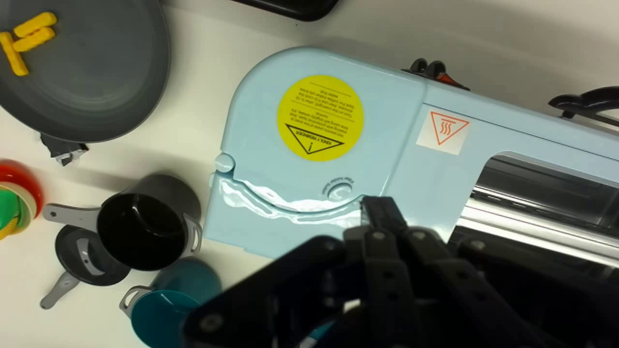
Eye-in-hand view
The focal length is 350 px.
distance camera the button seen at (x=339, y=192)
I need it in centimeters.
27.9 cm
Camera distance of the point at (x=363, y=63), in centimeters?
25.3 cm
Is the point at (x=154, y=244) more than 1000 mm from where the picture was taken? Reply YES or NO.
NO
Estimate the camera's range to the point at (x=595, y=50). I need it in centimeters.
43.6 cm
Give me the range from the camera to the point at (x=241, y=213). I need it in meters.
0.294 m
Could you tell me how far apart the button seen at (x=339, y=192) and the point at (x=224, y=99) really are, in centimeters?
26.1 cm
